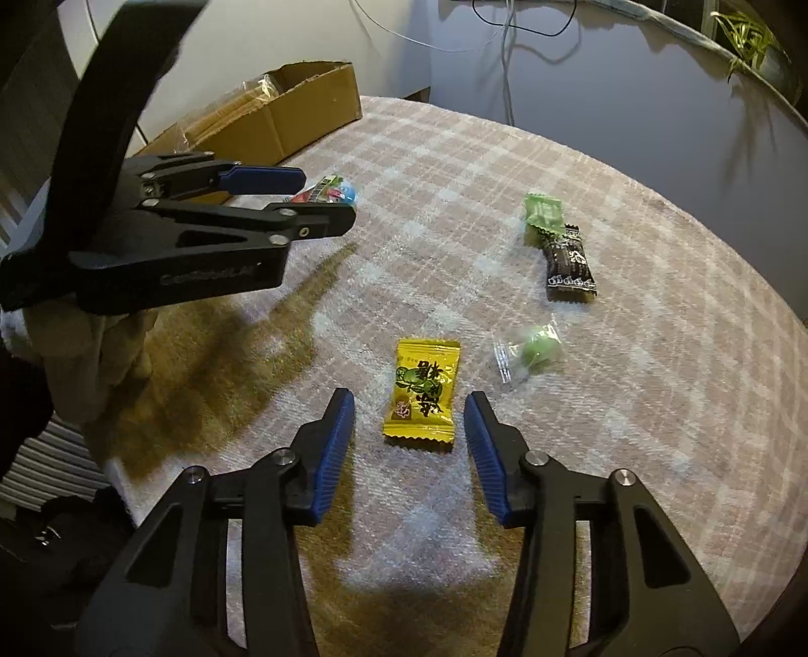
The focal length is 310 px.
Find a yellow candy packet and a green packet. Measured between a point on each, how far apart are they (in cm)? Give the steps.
Yellow candy packet: at (421, 394), depth ≈ 12.1 cm
Green packet: at (543, 213), depth ≈ 17.1 cm
Offset across the image ≈ 12.4 cm
Depth offset = 17.1 − 12.1 = 5.0 cm
Straight-line distance = √(offset across the image² + depth offset²) = √(12.4² + 5.0²) = 13.4 cm
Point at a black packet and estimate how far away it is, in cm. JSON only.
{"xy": [570, 268], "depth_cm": 14.3}
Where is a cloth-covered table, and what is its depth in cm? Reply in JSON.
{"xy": [454, 152], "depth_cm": 21.7}
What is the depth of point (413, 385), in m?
0.124
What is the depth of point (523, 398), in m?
0.124
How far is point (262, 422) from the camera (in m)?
0.127
